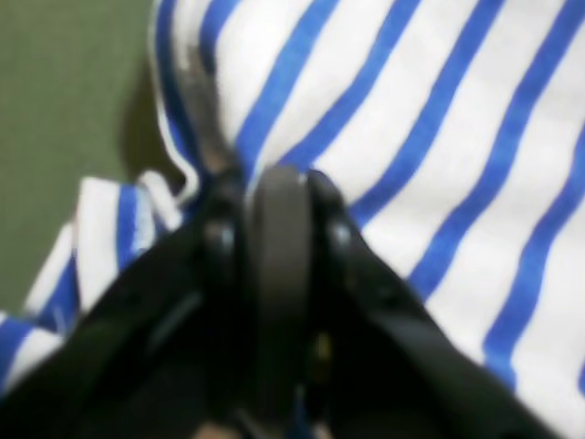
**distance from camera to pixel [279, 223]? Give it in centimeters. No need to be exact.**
10

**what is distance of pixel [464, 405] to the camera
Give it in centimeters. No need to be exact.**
7

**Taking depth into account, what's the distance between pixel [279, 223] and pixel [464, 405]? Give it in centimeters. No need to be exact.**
4

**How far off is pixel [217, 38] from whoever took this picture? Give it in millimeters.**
127

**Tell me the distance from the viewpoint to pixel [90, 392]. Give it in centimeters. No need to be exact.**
6

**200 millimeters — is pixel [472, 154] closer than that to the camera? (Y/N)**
Y.

